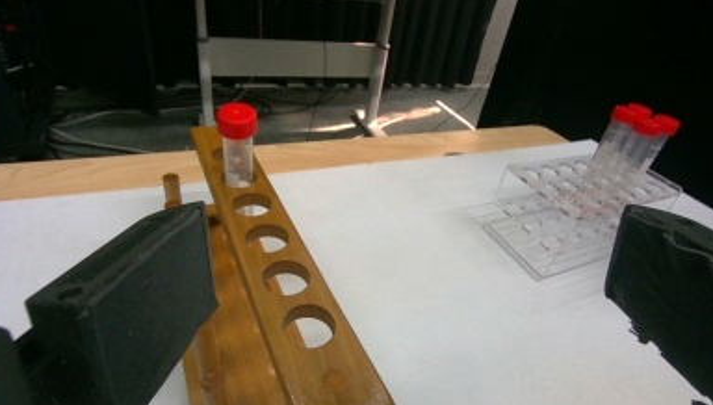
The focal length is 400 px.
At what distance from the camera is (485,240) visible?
379 millimetres

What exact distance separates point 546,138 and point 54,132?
1.734 metres

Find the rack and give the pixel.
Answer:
(285, 294)

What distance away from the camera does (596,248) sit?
1.290 feet

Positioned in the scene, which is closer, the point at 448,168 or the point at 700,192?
the point at 448,168

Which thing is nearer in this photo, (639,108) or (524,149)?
(639,108)

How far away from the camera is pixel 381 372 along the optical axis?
0.253 metres

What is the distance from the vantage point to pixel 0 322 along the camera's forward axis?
0.814 feet

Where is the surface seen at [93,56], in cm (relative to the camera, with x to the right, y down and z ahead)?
(-99.0, -55.0, 155.0)

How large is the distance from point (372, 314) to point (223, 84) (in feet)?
6.784

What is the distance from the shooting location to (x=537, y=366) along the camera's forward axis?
0.271 meters

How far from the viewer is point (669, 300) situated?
7.1cm

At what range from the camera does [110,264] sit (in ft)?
0.214

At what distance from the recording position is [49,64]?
5.510 ft

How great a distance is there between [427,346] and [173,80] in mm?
2139

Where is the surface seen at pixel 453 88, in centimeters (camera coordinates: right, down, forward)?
(64.9, -75.8, 265.5)

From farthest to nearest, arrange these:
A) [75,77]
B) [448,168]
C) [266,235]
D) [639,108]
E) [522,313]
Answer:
[75,77] → [448,168] → [639,108] → [522,313] → [266,235]

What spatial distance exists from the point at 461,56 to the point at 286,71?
4.237 feet
